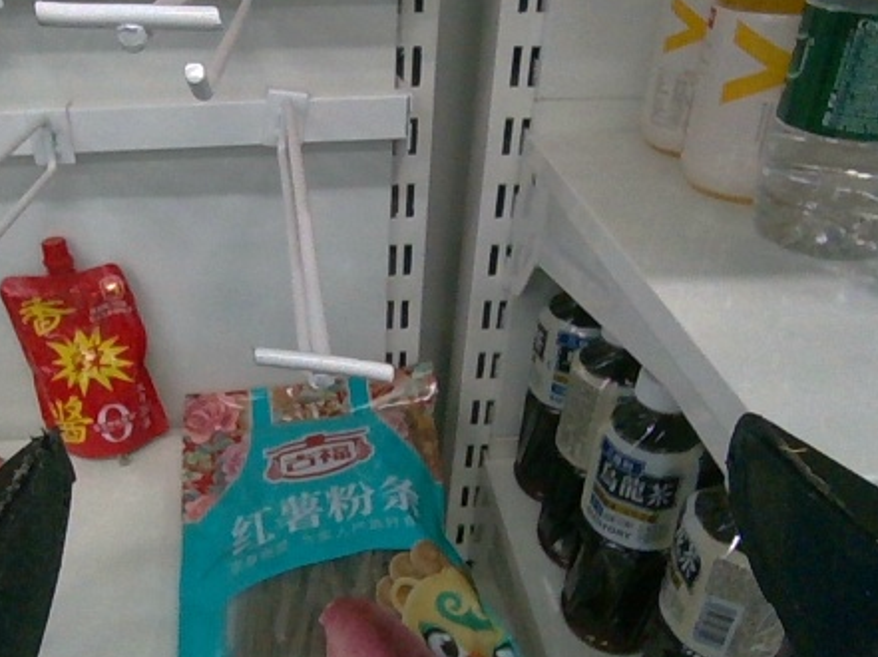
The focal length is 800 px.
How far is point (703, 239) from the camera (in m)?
0.411
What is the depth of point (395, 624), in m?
0.439
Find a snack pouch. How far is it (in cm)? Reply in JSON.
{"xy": [337, 626], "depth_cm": 43.6}
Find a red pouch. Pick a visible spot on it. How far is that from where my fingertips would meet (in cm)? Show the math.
Where the fingertips would meet: at (391, 472), depth ≈ 10.0 cm
Red pouch: at (76, 319), depth ≈ 58.3 cm
Forward = object depth - fingertip depth = 58.3 - 10.0 = 48.3 cm
Right of the fingertips ≈ -18.7 cm
Down from the fingertips ≈ -0.2 cm
Distance = √(forward² + right² + down²) = √(48.3² + (-18.7)² + (-0.2)²) = 51.8 cm
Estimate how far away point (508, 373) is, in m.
0.664
